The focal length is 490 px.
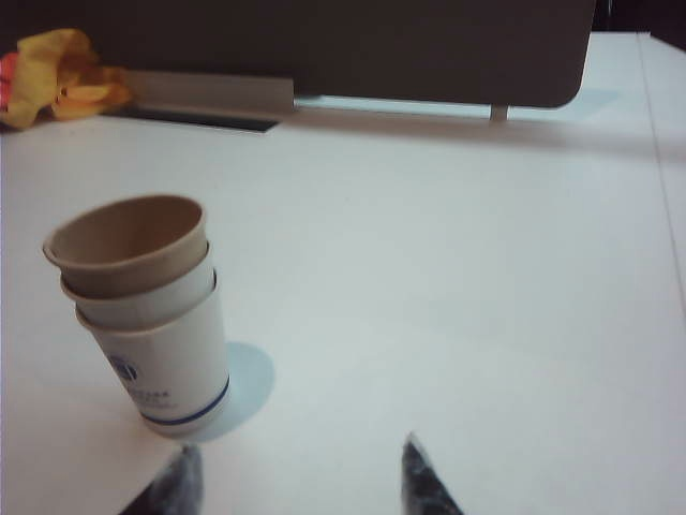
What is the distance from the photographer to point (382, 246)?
0.447 meters

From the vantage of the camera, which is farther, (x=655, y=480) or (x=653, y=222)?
(x=653, y=222)

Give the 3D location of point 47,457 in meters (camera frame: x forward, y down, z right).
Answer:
(0.277, 0.114, -0.171)

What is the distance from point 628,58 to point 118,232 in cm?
108.1

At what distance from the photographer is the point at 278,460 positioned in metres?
0.267

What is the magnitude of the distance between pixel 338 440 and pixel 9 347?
0.856 feet

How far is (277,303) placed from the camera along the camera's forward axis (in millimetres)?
386

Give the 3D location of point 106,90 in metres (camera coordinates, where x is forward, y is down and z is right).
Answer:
(0.881, -0.297, -0.436)

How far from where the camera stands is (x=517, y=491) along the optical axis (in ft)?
0.803

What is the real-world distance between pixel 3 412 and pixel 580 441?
346 millimetres

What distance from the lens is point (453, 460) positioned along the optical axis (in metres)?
0.261

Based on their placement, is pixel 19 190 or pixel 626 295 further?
pixel 19 190

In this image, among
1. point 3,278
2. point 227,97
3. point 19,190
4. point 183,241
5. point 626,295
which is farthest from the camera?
point 227,97

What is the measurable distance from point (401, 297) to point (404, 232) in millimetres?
102

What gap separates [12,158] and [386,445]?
2.360 feet

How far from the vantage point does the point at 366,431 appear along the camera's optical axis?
27.9 centimetres

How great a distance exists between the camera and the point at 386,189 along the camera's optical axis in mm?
548

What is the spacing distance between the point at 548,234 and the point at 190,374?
33.6 cm

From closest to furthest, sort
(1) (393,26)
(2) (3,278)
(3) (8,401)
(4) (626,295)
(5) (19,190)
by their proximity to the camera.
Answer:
(3) (8,401) < (4) (626,295) < (2) (3,278) < (5) (19,190) < (1) (393,26)

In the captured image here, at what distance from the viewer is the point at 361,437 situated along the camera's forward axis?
0.277m

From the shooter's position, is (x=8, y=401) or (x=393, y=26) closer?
(x=8, y=401)

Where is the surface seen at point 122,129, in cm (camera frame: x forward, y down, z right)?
(79.8, -20.6, -36.9)

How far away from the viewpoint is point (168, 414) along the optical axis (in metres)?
0.274
